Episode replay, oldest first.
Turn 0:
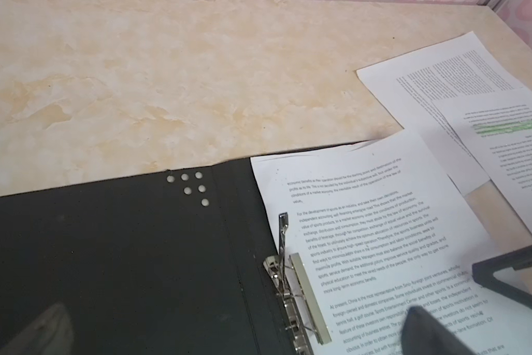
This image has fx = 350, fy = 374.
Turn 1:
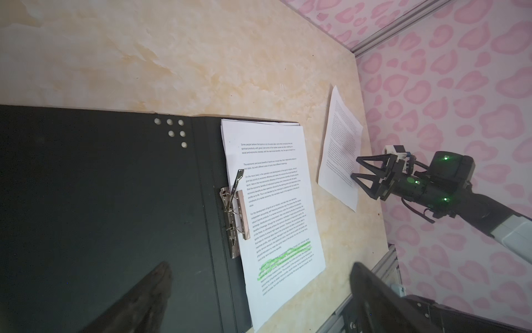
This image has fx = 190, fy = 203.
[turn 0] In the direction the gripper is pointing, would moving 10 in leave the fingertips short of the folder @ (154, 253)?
No.

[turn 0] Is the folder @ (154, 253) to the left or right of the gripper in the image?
Left.

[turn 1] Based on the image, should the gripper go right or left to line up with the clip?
Left.

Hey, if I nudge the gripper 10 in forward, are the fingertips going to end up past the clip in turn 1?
Yes.

